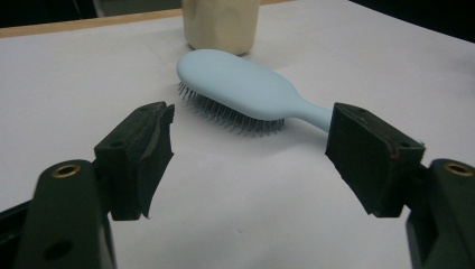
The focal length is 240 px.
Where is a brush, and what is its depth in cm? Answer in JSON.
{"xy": [243, 95], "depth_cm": 20.6}
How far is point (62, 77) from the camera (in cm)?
26.9
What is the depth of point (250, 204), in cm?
17.5
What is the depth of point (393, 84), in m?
0.318
